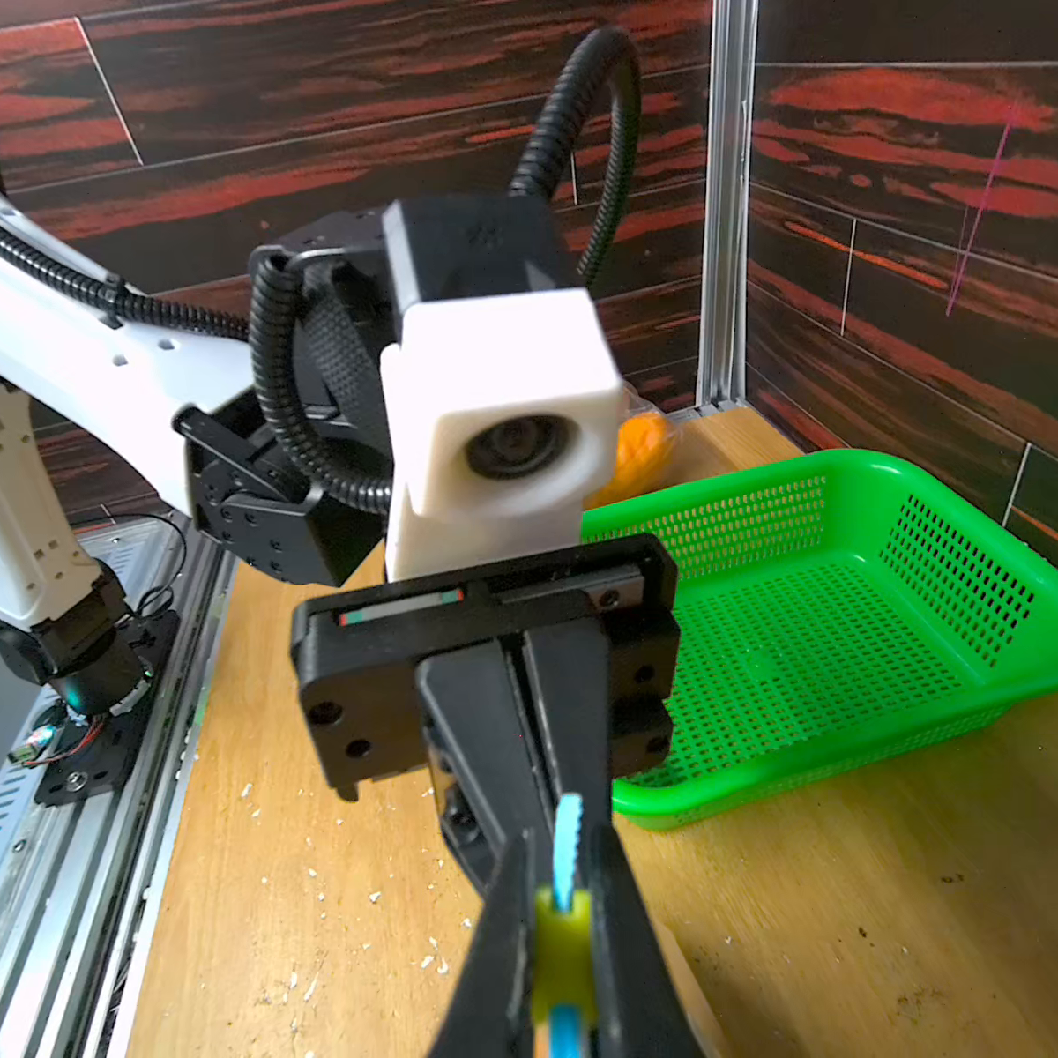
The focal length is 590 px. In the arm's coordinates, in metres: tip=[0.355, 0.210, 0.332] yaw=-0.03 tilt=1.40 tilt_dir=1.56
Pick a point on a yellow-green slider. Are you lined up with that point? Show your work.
Yellow-green slider: at (562, 942)
Spot straight below the gripper: below the picture
Offset right in the picture ≈ 0.003 m
Offset up in the picture ≈ -0.014 m (measured parallel to the ground, though from here the point appears above the landing spot)
Picture right, in the arm's axes = (cos(yaw), sin(yaw)) = (cos(-0.03), sin(-0.03)) = (1.000, -0.030)
Picture up, in the arm's axes = (-sin(yaw), cos(yaw)) = (0.030, 1.000)
Move = offset right × picture right + offset up × picture up = 0.003 × (1.000, -0.030) + (-0.014) × (0.030, 1.000) = (0.003, -0.014) m
Goal = tip + move = (0.355, 0.210) + (0.003, -0.014) = (0.358, 0.196) m
Length of the move = √(0.003² + (-0.014)²) = 0.014 m
Lined up (within 0.02 m)? 0.014 < 0.02, so yes
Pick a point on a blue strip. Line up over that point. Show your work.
Blue strip: at (566, 845)
Spot straight below the gripper: below the picture
Offset right in the picture ≈ 0.004 m
Offset up in the picture ≈ -0.001 m
Picture right, in the arm's axes = (cos(yaw), sin(yaw)) = (cos(-0.03), sin(-0.03)) = (1.000, -0.030)
Picture up, in the arm's axes = (-sin(yaw), cos(yaw)) = (0.030, 1.000)
Move = offset right × picture right + offset up × picture up = 0.004 × (1.000, -0.030) + (-0.001) × (0.030, 1.000) = (0.004, -0.001) m
Goal = tip + move = (0.355, 0.210) + (0.004, -0.001) = (0.359, 0.209) m
Length of the move = √(0.004² + (-0.001)²) = 0.004 m
Lined up before moving (within 0.02 m)? 0.004 < 0.02, so yes
